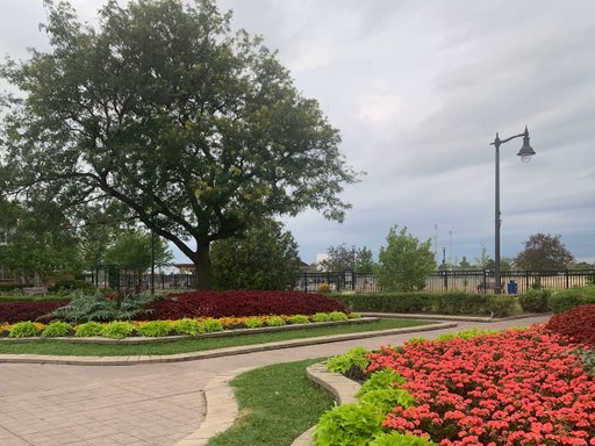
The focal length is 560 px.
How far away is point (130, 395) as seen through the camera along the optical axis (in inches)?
288

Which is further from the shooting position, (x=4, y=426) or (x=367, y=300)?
(x=367, y=300)

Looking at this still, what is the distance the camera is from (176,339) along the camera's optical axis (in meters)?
11.9

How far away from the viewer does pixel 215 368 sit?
932 centimetres

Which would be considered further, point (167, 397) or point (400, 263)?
point (400, 263)

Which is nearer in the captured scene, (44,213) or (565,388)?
(565,388)

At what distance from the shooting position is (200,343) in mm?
11714

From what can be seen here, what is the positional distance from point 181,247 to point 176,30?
27.4 feet

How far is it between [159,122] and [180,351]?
1051 cm

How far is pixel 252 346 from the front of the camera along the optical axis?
11.4 metres

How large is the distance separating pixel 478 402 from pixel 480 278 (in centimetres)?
2209

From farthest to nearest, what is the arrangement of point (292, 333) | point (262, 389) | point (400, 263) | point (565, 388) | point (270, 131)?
point (400, 263), point (270, 131), point (292, 333), point (262, 389), point (565, 388)

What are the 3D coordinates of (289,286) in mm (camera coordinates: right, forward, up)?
(-351, 26076, -2925)

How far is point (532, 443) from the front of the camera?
13.2 ft

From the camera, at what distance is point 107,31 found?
61.8 ft

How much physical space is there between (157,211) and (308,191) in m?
6.16

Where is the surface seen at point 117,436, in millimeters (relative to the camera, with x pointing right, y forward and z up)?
(-1756, 5512, -2085)

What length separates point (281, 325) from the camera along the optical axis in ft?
46.8

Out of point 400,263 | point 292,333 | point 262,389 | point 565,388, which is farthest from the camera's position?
point 400,263

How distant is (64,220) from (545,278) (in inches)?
823

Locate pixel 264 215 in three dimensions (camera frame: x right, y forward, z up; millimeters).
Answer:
(-1195, 20352, 271)

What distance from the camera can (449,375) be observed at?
6.10m

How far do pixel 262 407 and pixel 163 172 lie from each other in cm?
1506
